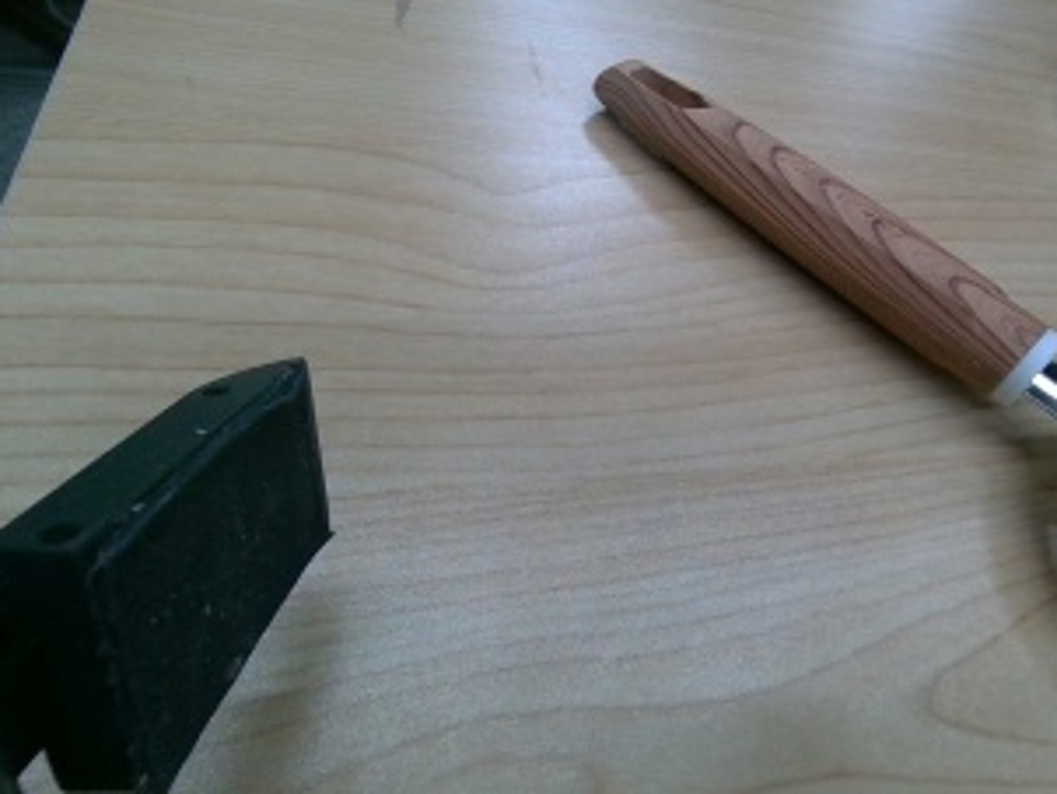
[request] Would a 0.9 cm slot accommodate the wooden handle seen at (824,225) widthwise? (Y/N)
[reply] N.
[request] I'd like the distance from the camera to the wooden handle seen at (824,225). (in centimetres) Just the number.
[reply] 16.2
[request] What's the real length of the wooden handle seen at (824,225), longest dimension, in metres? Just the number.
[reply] 0.121
